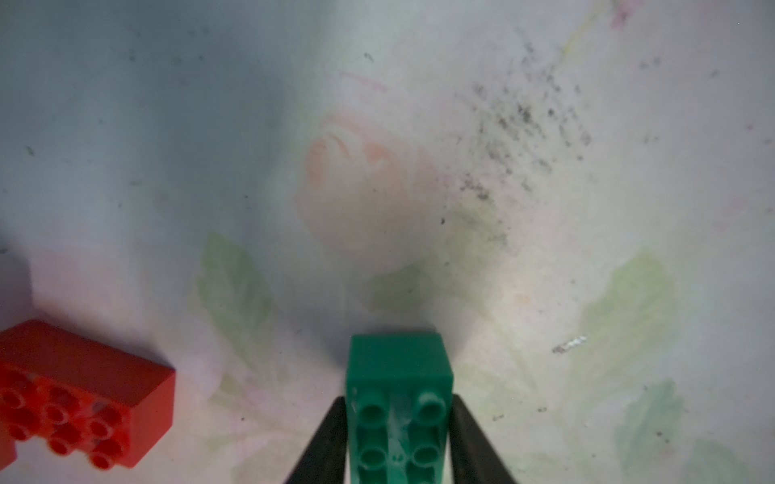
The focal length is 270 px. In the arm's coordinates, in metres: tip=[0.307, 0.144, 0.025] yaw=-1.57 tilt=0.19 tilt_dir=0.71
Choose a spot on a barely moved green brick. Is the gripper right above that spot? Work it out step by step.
Barely moved green brick: pixel (398, 364)
Spot straight below the gripper: (393, 406)
Gap right in the image ≈ 0.002 m
Gap up in the image ≈ 0.021 m
Image right, in the arm's axes = (cos(yaw), sin(yaw)) = (cos(-1.57), sin(-1.57)) = (0.001, -1.000)
Image up, in the arm's axes = (-sin(yaw), cos(yaw)) = (1.000, 0.001)
Move = gap right · image right + gap up · image up = 0.002 · (0.001, -1.000) + 0.021 · (1.000, 0.001) = (0.021, -0.002) m
Target = tip + move = (0.307, 0.144) + (0.021, -0.002) = (0.328, 0.142) m
Length of the move = √(0.021² + (-0.002)²) = 0.021 m
Lined up (within 0.02 m)? 0.021 ≥ 0.02, so no
